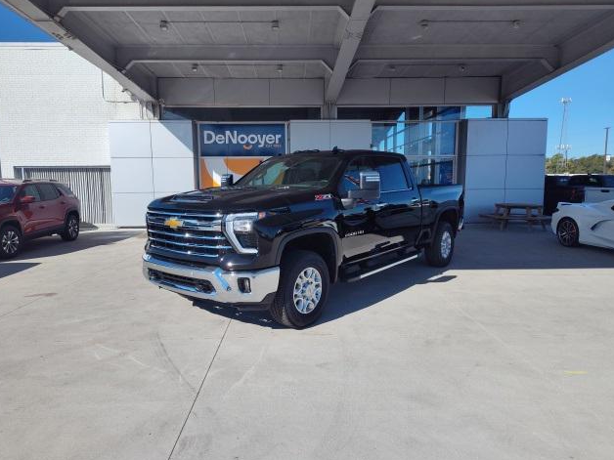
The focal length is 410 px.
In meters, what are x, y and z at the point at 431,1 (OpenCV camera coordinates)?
(2.67, -4.90, 8.79)

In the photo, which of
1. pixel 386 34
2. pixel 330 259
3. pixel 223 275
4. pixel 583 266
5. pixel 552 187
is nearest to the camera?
pixel 223 275

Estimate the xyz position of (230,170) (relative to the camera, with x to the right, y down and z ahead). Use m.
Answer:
(-2.69, -2.09, 14.36)

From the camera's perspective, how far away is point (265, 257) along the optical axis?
399cm

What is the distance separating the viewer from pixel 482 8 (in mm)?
9008

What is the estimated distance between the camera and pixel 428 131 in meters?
15.3

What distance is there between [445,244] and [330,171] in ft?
11.0

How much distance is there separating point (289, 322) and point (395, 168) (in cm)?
312

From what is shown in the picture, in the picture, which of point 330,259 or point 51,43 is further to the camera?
point 51,43

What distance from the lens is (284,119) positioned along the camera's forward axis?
1479 centimetres

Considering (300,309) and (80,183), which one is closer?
(300,309)

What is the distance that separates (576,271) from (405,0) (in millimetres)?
6457

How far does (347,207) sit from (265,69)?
32.7 feet

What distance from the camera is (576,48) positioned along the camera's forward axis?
1159 cm

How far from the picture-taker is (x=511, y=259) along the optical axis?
838cm

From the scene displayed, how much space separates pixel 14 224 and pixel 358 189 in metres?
8.09

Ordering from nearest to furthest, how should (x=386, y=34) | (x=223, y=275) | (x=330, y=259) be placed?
(x=223, y=275) → (x=330, y=259) → (x=386, y=34)

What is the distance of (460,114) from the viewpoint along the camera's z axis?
15.2 metres

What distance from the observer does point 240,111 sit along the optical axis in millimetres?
14655

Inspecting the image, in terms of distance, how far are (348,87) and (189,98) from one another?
567cm

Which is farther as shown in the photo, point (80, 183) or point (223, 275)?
point (80, 183)

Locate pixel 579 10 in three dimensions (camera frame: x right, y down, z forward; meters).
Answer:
(6.30, -5.09, 9.50)

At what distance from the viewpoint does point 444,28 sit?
1084cm
